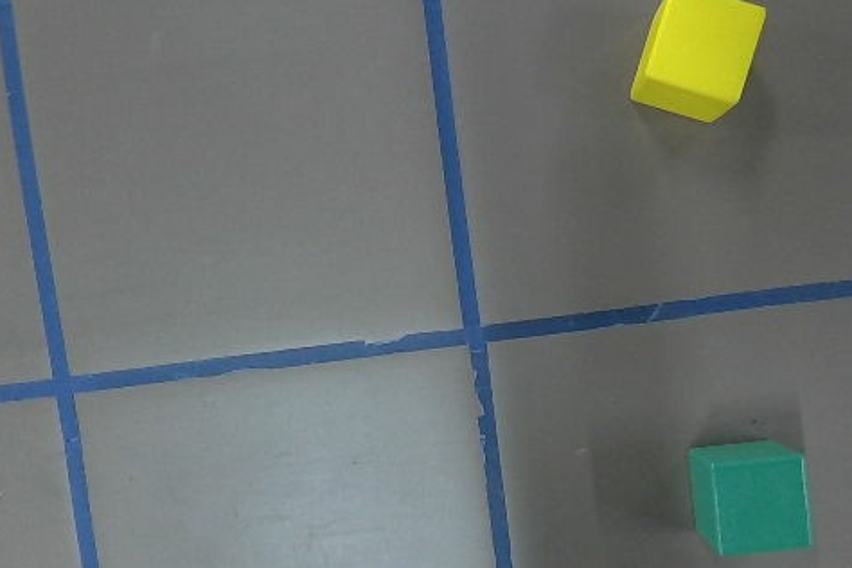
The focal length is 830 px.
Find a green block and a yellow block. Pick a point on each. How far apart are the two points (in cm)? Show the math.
Green block: pixel (750, 493), depth ≈ 43.0 cm
Yellow block: pixel (703, 33), depth ≈ 41.6 cm
Offset across the image ≈ 23.4 cm
Depth offset = 43.0 - 41.6 = 1.4 cm
Distance = sqrt(offset across the image^2 + depth offset^2) = sqrt(23.4^2 + 1.4^2) = 23.4 cm
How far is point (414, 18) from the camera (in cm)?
46.6
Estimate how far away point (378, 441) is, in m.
0.48
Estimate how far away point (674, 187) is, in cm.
47.1
